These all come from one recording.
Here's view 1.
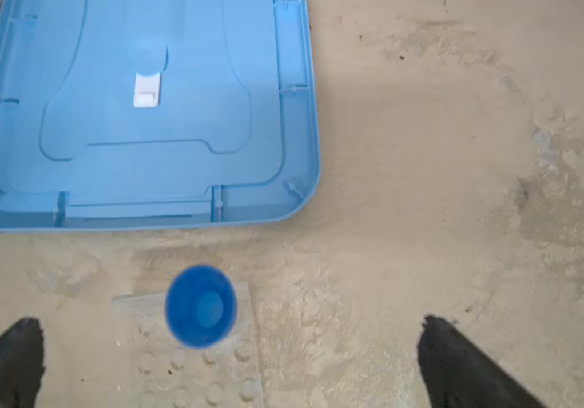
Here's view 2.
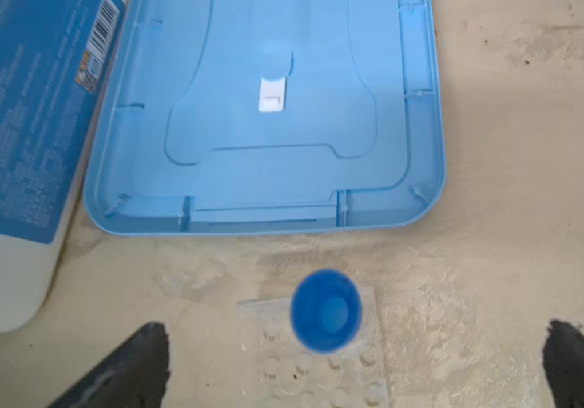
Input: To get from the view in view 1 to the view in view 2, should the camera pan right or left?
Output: Left
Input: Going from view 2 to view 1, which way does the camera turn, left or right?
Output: Right
